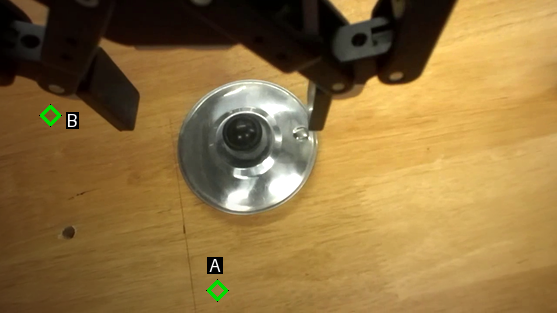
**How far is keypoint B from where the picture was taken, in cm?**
24.2

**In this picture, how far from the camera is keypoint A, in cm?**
20.1

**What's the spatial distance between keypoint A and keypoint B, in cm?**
18.1

